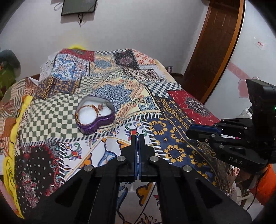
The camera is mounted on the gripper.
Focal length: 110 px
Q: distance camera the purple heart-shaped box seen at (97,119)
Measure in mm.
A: Somewhere near 219 mm.
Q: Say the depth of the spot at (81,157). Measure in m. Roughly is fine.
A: Depth: 0.17 m.
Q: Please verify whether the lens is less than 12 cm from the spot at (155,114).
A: no
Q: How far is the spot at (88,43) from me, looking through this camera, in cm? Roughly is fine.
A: Approximately 100 cm.
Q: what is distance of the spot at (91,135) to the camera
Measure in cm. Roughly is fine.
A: Depth: 22 cm.
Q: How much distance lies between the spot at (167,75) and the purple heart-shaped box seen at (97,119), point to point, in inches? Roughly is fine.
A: Approximately 21 in.
